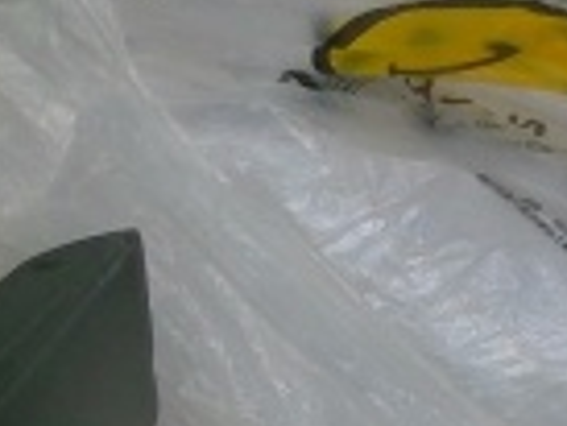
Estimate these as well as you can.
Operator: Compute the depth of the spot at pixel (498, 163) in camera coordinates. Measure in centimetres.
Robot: Around 25.6 cm.
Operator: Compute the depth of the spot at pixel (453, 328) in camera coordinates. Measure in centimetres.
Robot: Around 21.2 cm.
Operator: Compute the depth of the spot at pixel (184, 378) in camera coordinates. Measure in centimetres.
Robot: Around 19.8 cm.
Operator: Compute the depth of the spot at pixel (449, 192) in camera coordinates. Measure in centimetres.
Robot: Around 25.2 cm.
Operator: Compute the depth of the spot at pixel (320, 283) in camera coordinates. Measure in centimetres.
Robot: Around 23.2 cm.
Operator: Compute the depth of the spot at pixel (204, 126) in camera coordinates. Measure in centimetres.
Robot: Around 29.7 cm.
